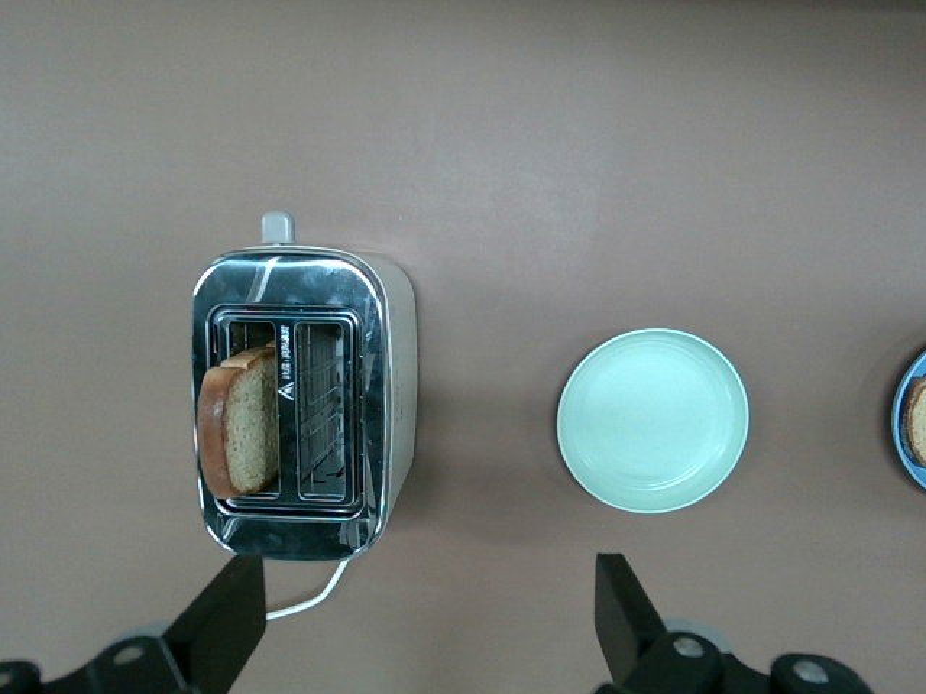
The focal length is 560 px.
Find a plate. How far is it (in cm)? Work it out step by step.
Pixel: (654, 405)
Edge pixels: (557, 420), (748, 420)
Apparent size = 748 - 557 = 191 px
True size: about 19.9 cm
Depth = focal length * true size / apparent size = 560 * 19.9 / 191 = 58.3 cm
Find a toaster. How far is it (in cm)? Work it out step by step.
Pixel: (336, 310)
Edge pixels: (304, 246), (304, 560)
Apparent size = 560 - 246 = 314 px
True size: about 24.7 cm
Depth = focal length * true size / apparent size = 560 * 24.7 / 314 = 44.1 cm
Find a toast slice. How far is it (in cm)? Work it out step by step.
Pixel: (236, 408)
Edge pixels: (235, 355), (239, 494)
Apparent size = sqrt((239 - 235)^2 + (494 - 355)^2) = 139 px
True size: about 10.2 cm
Depth = focal length * true size / apparent size = 560 * 10.2 / 139 = 41.1 cm
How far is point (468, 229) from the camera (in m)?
0.583
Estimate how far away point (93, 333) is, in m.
0.613
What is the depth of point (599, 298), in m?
0.588
